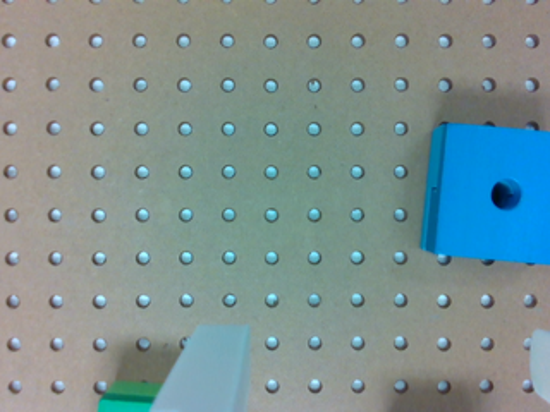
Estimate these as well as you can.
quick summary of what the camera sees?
A brown pegboard surface with a blue block at the right, part of a green object at the bottom left, and pale gripper fingers at the bottom edge.
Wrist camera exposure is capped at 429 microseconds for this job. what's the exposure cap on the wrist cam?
The exposure cap is 429 microseconds.
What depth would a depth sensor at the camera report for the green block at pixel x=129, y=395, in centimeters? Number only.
28.9
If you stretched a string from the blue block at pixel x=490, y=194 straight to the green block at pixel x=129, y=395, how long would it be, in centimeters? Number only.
22.2
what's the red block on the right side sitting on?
It's blue, not red, and it's on pegboard.
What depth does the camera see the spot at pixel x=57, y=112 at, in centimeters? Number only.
30.7
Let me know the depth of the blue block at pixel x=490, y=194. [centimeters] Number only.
28.1
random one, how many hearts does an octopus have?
An octopus has three hearts.
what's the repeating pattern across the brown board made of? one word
Holes
